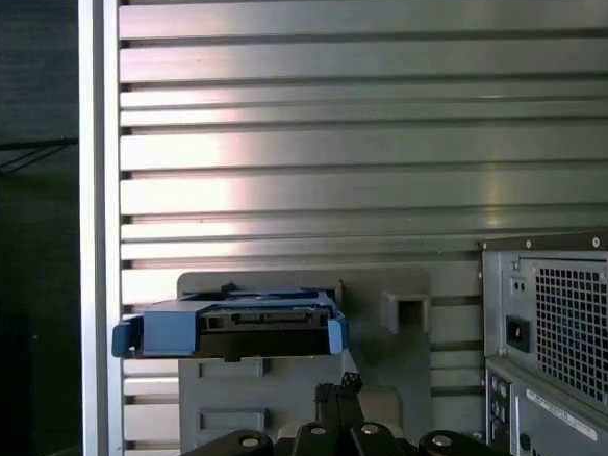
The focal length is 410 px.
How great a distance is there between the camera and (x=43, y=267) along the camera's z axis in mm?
1197

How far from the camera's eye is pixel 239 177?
1.208 feet

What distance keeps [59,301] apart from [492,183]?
1230mm

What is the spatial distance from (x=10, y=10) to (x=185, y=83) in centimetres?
128.4

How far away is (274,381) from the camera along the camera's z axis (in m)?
0.348

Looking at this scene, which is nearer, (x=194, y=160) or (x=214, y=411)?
(x=214, y=411)

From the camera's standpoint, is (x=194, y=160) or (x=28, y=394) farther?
(x=28, y=394)

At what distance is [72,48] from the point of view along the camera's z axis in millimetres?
1245

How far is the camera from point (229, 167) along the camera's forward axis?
1.211 feet

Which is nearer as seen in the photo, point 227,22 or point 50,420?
point 227,22

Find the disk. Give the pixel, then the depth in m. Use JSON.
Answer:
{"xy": [233, 323], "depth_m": 0.208}

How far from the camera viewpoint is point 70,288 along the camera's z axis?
1.192 meters

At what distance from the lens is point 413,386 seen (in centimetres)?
35.0

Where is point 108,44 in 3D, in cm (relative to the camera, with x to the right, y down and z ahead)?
(-17.6, -16.6, 37.7)

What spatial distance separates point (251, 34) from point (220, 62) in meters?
0.038

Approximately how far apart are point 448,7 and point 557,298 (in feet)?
0.884

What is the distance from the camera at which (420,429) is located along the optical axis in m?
0.347

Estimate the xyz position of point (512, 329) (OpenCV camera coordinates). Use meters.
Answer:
(0.167, 0.081, 0.321)
